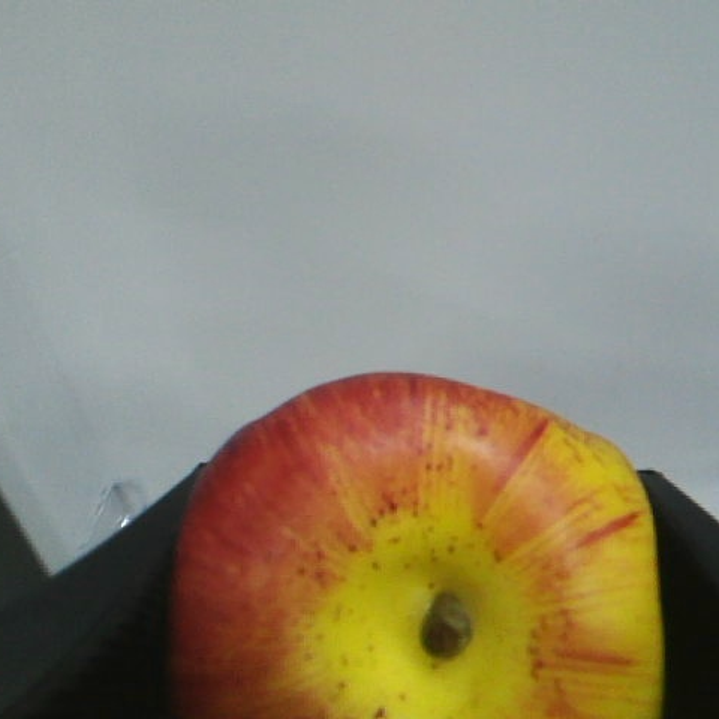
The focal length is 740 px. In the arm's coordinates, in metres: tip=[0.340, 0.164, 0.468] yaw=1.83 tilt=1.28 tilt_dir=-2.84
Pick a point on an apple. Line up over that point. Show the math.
Apple: at (418, 553)
Going straight down, the gripper lands at: (430, 520)
Error right in the picture ~ 0.002 m
Error up in the picture ~ -0.025 m
Picture right, in the arm's axes = (cos(yaw), sin(yaw)) = (cos(1.83), sin(1.83)) = (-0.256, 0.967)
Picture up, in the arm's axes = (-sin(yaw), cos(yaw)) = (-0.967, -0.256)
Move = error right * picture right + error up * picture up = 0.002 * (-0.256, 0.967) + (-0.025) * (-0.967, -0.256) = (0.024, 0.008) m
New position = tip + move = (0.340, 0.164) + (0.024, 0.008) = (0.364, 0.172) m
Length of the move = sqrt(0.024**2 + 0.008**2) = 0.025 m
Lined up before the move (within 0.02 m)? 0.025 >= 0.02, so no
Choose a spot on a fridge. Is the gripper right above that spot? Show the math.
Fridge: at (435, 195)
Going straight down, the gripper lands at: (430, 520)
Error right in the picture ~ 0.002 m
Error up in the picture ~ 0.115 m
Picture right, in the arm's axes = (cos(yaw), sin(yaw)) = (cos(1.83), sin(1.83)) = (-0.256, 0.967)
Picture up, in the arm's axes = (-sin(yaw), cos(yaw)) = (-0.967, -0.256)
Move = error right * picture right + error up * picture up = 0.002 * (-0.256, 0.967) + 0.115 * (-0.967, -0.256) = (-0.112, -0.028) m
New position = tip + move = (0.340, 0.164) + (-0.112, -0.028) = (0.228, 0.136) m
Length of the move = sqrt((-0.112)**2 + (-0.028)**2) = 0.115 m
Lined up (within 0.02 m)? 0.115 >= 0.02, so no
